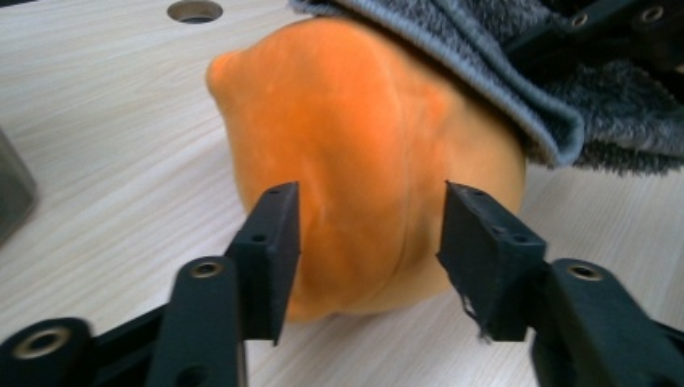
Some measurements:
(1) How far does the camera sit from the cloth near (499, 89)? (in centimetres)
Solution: 12.5 cm.
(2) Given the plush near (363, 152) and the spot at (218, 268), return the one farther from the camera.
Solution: The plush near (363, 152).
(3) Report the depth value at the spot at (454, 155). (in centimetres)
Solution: 12.0 cm.
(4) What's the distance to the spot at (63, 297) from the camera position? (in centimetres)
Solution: 15.4 cm.
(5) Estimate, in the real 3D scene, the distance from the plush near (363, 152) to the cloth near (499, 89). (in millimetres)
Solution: 56 mm.
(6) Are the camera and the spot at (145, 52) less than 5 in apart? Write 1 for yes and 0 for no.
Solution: 0
